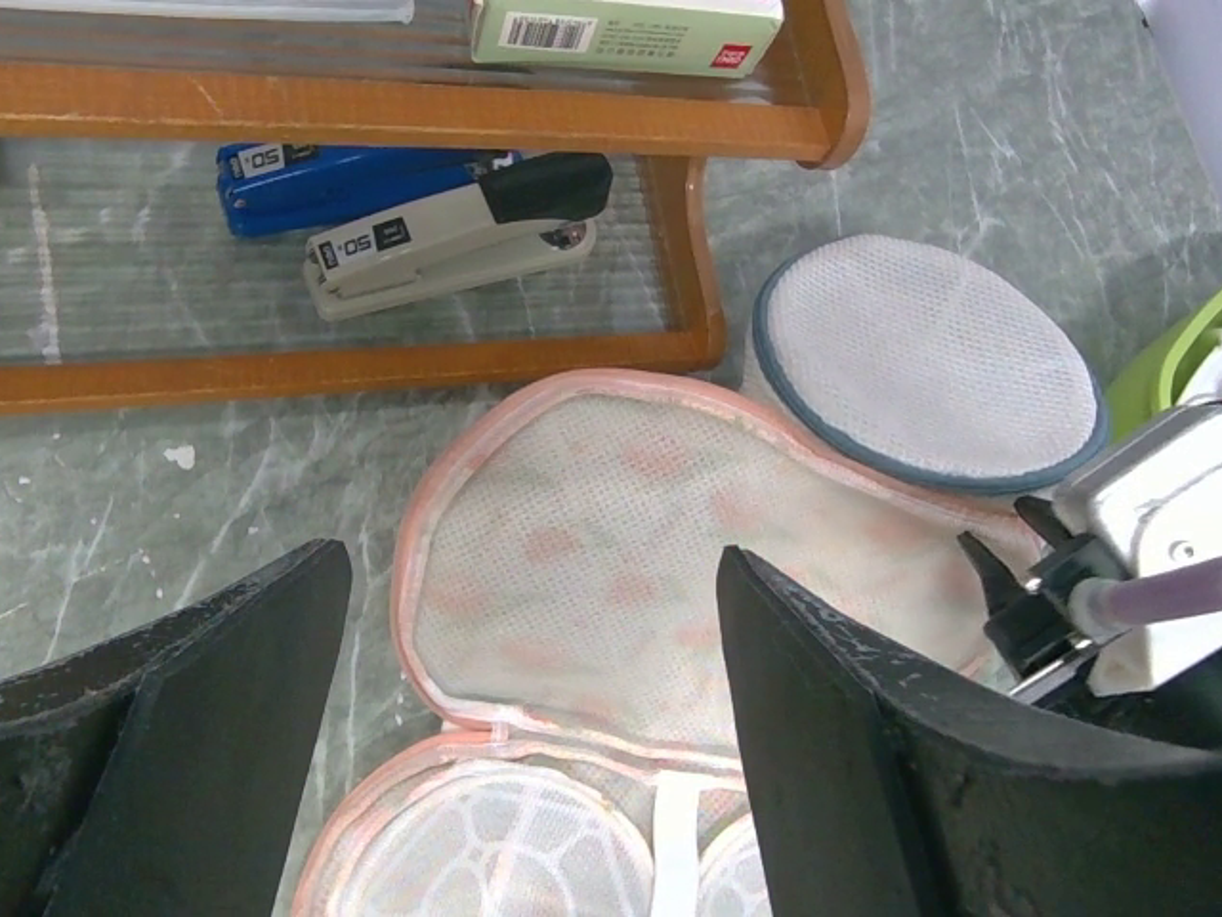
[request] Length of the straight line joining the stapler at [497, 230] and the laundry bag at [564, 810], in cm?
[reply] ~26.7 cm
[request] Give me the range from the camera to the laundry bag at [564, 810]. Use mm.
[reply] ~369 mm
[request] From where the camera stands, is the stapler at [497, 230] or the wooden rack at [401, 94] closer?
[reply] the wooden rack
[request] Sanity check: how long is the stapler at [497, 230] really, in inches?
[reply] ~5.8 in
